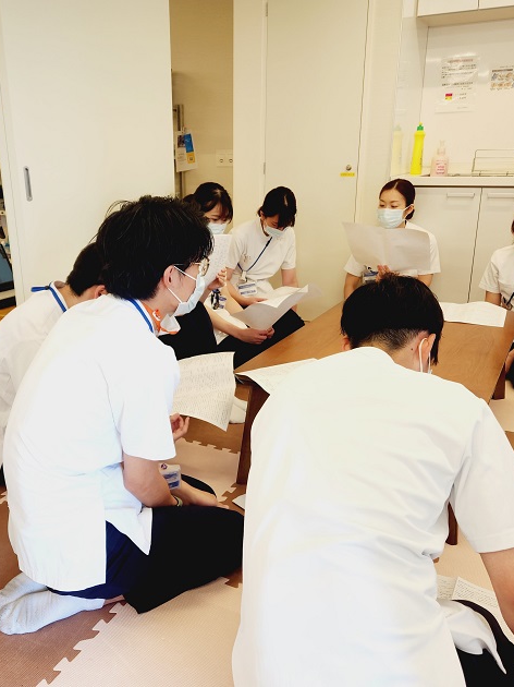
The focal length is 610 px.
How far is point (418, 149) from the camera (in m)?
3.31
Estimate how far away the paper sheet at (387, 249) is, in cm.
266.7
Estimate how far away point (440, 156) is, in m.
3.13
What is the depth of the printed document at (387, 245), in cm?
266.7
